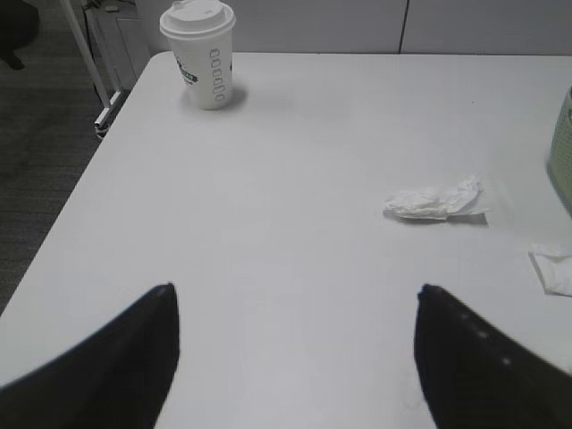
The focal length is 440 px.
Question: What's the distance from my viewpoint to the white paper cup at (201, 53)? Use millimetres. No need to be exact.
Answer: About 516 millimetres

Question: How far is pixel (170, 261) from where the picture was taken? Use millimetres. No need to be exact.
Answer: About 423 millimetres

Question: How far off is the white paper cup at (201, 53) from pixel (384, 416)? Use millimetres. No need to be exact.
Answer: About 420 millimetres

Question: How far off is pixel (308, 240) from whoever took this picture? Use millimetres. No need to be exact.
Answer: About 437 millimetres

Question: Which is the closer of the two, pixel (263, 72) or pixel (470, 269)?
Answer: Pixel (470, 269)

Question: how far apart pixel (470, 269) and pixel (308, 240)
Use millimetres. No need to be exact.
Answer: About 153 millimetres

